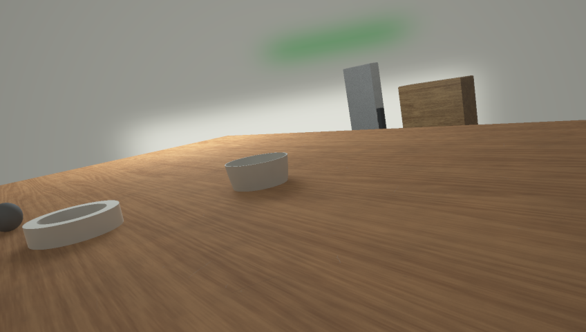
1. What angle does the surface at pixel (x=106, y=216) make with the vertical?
0 deg
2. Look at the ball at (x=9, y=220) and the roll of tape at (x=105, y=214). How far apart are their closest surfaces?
3.2 in
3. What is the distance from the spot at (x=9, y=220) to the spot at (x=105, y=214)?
7.3 in
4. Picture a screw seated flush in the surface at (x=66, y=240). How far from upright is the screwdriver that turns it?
90 deg
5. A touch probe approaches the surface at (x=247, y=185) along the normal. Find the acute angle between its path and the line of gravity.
80 deg
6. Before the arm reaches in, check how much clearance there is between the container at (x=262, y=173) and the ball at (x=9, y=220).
11.3 in
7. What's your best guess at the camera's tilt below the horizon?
10 deg
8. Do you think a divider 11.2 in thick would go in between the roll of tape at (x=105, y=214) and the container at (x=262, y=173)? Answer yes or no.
no
